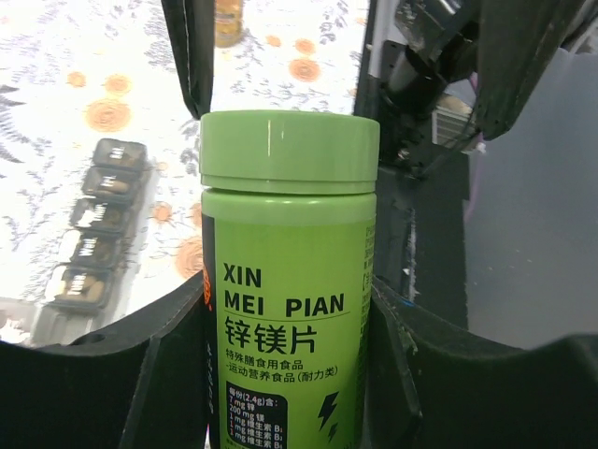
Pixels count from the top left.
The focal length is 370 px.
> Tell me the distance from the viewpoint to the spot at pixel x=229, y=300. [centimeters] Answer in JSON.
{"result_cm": 9.2}
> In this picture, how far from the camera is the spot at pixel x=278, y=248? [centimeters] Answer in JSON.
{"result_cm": 8.4}
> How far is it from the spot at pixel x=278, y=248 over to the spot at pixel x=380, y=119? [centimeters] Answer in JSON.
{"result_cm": 35.7}
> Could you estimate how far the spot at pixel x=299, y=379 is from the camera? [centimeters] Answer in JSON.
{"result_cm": 9.0}
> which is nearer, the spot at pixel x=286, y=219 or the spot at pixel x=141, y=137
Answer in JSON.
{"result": "spot at pixel x=286, y=219"}
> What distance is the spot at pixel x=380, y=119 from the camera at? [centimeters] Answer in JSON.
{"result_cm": 40.3}
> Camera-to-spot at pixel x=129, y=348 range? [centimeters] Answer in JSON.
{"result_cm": 6.5}
